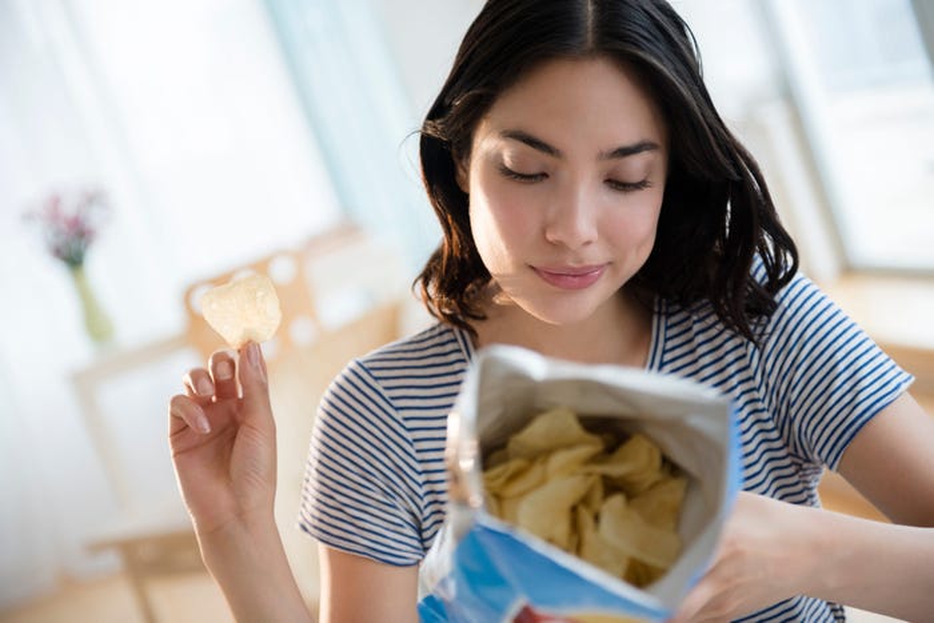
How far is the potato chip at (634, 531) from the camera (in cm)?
62.5
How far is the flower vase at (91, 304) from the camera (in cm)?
396.9
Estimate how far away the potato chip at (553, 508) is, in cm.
62.5
